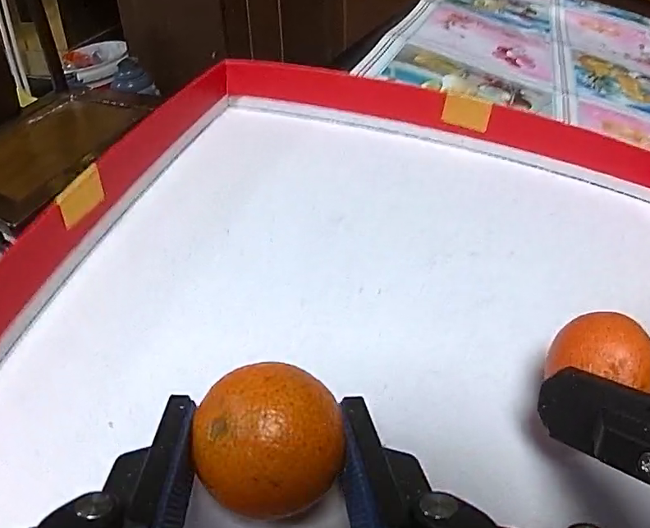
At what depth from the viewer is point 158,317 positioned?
0.542 feet

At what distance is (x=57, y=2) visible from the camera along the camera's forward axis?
5.197 ft

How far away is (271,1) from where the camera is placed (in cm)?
136.5

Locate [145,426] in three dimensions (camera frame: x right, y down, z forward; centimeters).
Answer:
(-5.1, 4.7, 13.5)

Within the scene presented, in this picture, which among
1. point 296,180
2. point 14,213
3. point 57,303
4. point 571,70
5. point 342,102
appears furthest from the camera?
point 14,213

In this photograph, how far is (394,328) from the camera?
16.3cm

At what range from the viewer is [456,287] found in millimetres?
178

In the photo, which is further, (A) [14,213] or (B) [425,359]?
(A) [14,213]

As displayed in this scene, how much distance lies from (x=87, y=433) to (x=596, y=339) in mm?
144

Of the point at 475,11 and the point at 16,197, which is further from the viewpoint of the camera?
the point at 16,197

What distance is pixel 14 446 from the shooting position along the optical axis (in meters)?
0.127

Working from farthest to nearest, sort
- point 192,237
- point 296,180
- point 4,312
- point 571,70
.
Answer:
point 571,70 → point 296,180 → point 192,237 → point 4,312

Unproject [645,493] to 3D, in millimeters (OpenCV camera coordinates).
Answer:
(98, 66, 118)

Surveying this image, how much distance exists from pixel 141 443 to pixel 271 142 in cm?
16.5

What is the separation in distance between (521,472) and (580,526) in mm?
59

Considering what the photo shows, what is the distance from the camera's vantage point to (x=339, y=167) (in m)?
0.233

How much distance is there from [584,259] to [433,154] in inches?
3.58

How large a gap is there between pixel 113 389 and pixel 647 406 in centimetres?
14.6

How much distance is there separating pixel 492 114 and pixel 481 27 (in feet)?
0.881

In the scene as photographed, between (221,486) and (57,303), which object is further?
(57,303)

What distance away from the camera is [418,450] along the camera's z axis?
0.131 meters

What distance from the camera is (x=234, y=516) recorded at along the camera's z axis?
11.6 cm

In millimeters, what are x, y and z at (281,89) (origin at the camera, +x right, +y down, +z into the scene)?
(-22, -95, 266)
